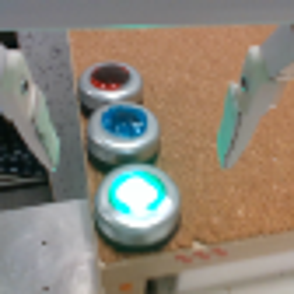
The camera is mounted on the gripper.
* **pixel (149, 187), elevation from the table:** 40 mm
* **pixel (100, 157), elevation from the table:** 24 mm
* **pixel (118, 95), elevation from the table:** 37 mm
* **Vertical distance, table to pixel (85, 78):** 41 mm
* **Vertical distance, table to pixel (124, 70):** 42 mm
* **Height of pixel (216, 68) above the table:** 0 mm
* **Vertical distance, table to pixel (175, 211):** 30 mm
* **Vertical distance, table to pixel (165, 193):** 37 mm
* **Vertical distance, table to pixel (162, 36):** 0 mm
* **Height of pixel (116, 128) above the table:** 41 mm
